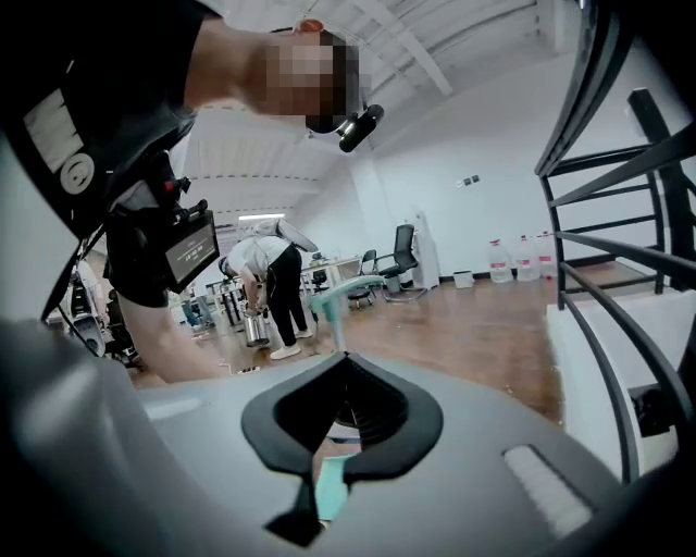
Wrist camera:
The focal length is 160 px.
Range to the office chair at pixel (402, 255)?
Maybe 197.9 centimetres.

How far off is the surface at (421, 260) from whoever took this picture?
That's 209.5 centimetres.

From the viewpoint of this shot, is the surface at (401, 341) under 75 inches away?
Yep

